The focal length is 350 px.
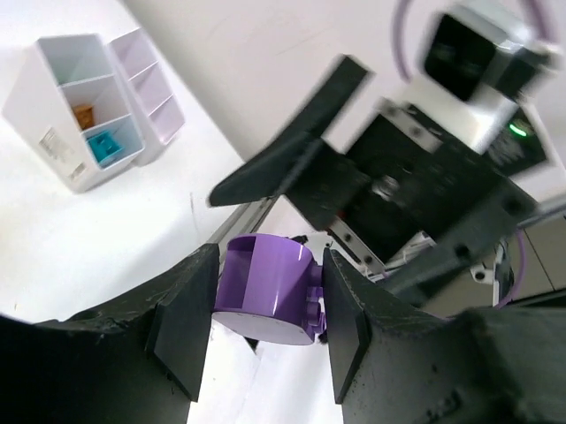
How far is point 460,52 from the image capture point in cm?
18.6

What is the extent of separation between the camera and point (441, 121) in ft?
0.686

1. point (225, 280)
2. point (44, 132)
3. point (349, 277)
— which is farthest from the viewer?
point (44, 132)

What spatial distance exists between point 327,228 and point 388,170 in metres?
0.056

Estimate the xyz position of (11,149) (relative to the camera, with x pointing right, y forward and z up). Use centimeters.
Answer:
(-34.6, 43.7, 8.4)

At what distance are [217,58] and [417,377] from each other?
83.2cm

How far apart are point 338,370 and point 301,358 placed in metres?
0.639

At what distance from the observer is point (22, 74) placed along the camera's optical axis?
0.401 meters

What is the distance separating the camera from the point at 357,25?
64.7 centimetres

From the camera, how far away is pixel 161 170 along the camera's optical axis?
618 mm

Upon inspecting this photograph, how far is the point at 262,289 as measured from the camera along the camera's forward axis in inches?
4.99

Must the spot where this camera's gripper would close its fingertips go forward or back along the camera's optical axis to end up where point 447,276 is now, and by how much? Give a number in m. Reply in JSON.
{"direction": "forward", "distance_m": 0.035}

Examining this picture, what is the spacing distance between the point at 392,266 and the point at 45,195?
442mm

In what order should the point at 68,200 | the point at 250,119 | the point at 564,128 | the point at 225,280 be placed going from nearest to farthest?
1. the point at 225,280
2. the point at 68,200
3. the point at 564,128
4. the point at 250,119

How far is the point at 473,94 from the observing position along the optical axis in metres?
0.196

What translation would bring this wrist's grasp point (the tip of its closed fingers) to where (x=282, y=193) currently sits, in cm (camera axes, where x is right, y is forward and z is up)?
(0.6, 9.6, 3.2)

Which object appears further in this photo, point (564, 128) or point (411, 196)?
point (564, 128)

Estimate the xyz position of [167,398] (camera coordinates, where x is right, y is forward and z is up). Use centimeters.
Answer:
(-2.7, 8.1, -4.3)

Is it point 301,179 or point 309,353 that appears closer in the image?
point 301,179

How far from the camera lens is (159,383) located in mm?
76

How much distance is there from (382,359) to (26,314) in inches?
17.54

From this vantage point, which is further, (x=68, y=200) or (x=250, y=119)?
(x=250, y=119)

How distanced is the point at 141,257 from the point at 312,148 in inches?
15.11

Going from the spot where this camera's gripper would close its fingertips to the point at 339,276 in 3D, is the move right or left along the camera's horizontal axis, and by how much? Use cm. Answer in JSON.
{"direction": "right", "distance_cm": 2.3}

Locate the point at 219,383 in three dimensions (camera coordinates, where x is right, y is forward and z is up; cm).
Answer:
(-9.5, 51.9, -25.3)

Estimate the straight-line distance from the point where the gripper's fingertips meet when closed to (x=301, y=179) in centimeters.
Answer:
10.5

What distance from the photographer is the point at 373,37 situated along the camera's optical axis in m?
0.649
